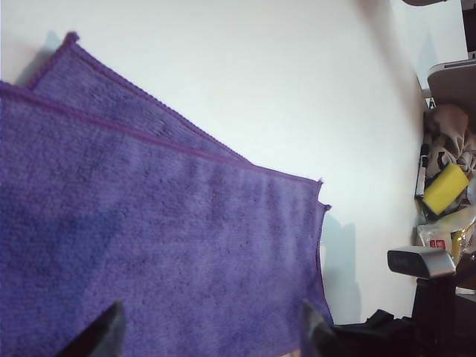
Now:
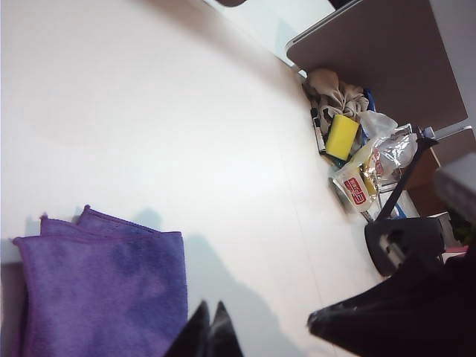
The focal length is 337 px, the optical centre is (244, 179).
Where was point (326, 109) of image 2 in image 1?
[442, 152]
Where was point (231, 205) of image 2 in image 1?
[337, 242]
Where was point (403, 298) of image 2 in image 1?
moved
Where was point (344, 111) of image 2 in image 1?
[458, 162]
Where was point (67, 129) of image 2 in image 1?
[230, 104]
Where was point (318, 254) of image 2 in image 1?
hidden
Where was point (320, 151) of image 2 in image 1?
[417, 195]
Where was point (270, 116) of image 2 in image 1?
[393, 142]
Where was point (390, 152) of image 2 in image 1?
out of view
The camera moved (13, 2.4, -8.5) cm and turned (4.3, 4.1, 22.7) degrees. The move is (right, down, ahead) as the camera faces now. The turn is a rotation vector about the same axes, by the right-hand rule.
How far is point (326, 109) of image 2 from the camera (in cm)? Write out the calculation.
In image 1: (442, 152)
Lens distortion: small
Corrected for the turn = (442, 152) rotated by (-4.3, -4.1, -22.7) degrees = (390, 111)
Parallax in x = 390 - 326 = 64 px
Pixels from centre = 390 - 244 = 146 px
Depth = (focal length * move right - pixels from centre * move ahead) / parallax = (337 * 13 - 146 * (-8.5)) / 64 = (4381 - (-1241)) / 64 = 5622 / 64 = 87.8 cm
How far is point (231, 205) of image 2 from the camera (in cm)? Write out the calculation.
In image 1: (337, 242)
Lens distortion: small
Corrected for the turn = (337, 242) rotated by (-4.3, -4.1, -22.7) degrees = (335, 230)
Parallax in x = 335 - 231 = 104 px
Pixels from centre = 335 - 244 = 91 px
Depth = (focal length * move right - pixels from centre * move ahead) / parallax = (337 * 13 - 91 * (-8.5)) / 104 = (4381 - (-773.5)) / 104 = 5154.5 / 104 = 49.6 cm
